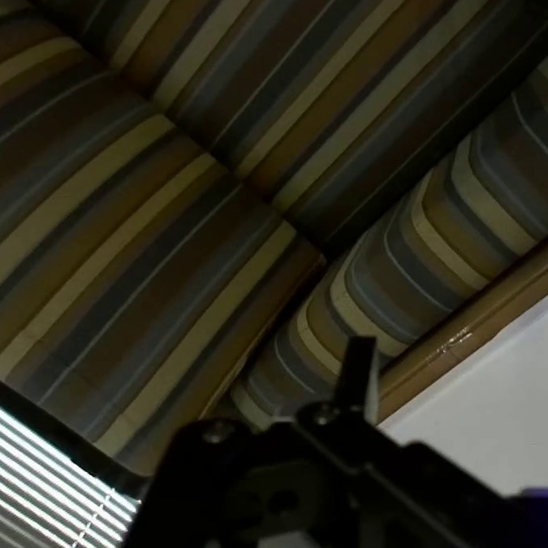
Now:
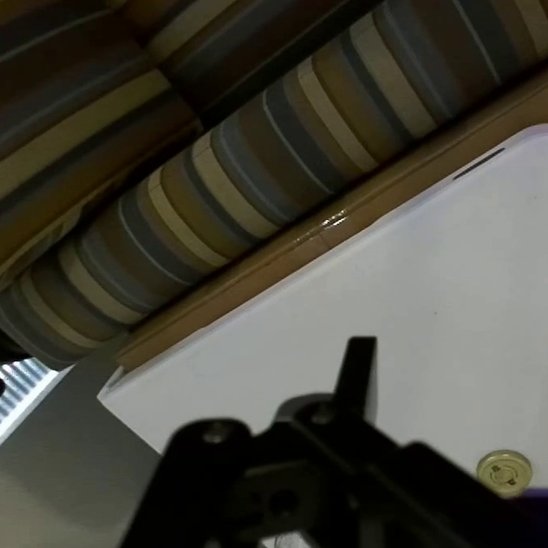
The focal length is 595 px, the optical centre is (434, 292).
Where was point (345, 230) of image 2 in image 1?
[471, 345]
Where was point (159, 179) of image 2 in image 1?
[306, 321]
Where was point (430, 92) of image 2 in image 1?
[530, 219]
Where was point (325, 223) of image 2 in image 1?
[452, 340]
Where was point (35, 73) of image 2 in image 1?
[200, 253]
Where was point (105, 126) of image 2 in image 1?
[255, 282]
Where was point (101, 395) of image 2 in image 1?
hidden
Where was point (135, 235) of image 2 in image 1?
[295, 374]
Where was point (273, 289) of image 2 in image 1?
[417, 405]
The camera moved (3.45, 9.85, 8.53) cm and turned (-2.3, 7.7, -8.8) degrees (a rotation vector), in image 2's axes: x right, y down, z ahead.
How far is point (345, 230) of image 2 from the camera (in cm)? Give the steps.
Match in image 1: (471, 345)
Lens distortion: small
Without the rotation = (471, 345) rotated by (2.3, -7.7, 8.8) degrees = (385, 320)
Parallax in y = 320 - 230 = 90 px
Pixels from centre = 320 - 292 = 28 px
Depth = (focal length * move down - pixels from centre * move ahead) / parallax = (595 * 9.85 - 28 * 8.53) / 90 = (5860.75 - 238.84) / 90 = 5621.91 / 90 = 62.5 cm
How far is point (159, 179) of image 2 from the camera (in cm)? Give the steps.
Match in image 1: (306, 321)
Lens distortion: small
Without the rotation = (306, 321) rotated by (2.3, -7.7, 8.8) degrees = (218, 271)
Parallax in y = 271 - 179 = 92 px
Pixels from centre = 271 - 292 = -21 px
Depth = (focal length * move down - pixels from centre * move ahead) / parallax = (595 * 9.85 - (-21) * 8.53) / 92 = (5860.75 - (-179.13)) / 92 = 6039.88 / 92 = 65.7 cm
